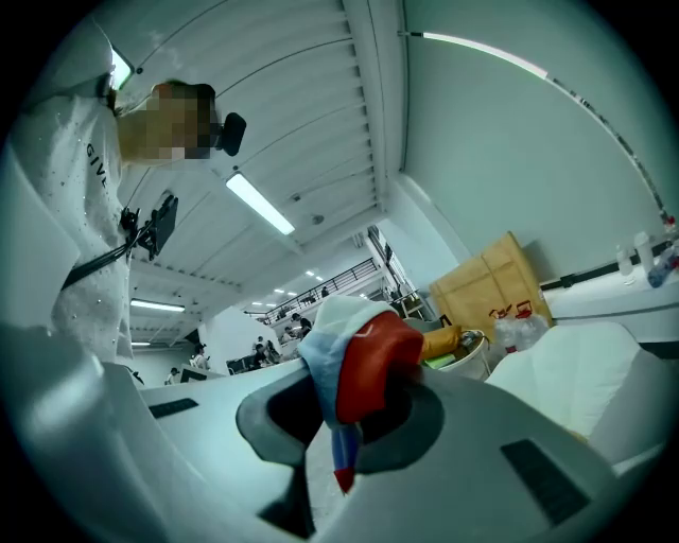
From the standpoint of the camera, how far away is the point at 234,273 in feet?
10.72

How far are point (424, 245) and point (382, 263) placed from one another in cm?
340.7

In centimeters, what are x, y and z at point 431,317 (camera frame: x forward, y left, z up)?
(303.1, -185.9, -87.2)

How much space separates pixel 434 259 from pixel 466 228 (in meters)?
0.81

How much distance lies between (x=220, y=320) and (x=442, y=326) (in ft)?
18.68

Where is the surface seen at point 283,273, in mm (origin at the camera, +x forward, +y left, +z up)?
(3618, 1380, 68)

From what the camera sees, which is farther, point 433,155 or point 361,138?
point 361,138

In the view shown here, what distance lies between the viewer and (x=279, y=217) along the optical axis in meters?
2.12

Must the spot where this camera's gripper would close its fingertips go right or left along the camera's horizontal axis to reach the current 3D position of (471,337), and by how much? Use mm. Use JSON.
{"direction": "right", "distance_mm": 1038}

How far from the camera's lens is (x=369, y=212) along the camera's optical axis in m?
3.50

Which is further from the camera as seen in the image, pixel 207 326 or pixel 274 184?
pixel 207 326

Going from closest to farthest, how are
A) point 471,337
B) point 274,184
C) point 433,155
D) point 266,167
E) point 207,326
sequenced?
point 471,337 → point 433,155 → point 266,167 → point 274,184 → point 207,326

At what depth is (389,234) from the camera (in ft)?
13.21

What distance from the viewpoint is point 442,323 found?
5.264ft

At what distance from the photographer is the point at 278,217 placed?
211.1 cm

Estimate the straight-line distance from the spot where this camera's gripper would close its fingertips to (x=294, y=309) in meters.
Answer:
6.25

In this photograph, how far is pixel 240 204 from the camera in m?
1.96

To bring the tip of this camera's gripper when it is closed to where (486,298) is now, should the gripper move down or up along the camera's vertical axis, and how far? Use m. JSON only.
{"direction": "down", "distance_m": 0.192}

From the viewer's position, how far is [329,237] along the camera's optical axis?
3564 mm

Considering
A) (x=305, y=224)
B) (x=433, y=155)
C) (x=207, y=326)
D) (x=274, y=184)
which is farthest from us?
(x=207, y=326)

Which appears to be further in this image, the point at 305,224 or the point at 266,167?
the point at 305,224

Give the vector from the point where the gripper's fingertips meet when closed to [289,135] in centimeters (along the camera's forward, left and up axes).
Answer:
(135.7, 62.1, 171.5)

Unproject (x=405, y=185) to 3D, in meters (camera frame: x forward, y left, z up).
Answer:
(2.212, -0.997, 1.434)

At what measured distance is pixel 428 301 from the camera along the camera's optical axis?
3141mm

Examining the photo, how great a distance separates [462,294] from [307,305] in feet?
16.73

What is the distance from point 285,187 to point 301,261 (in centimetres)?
177.9

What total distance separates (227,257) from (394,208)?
134.59 inches
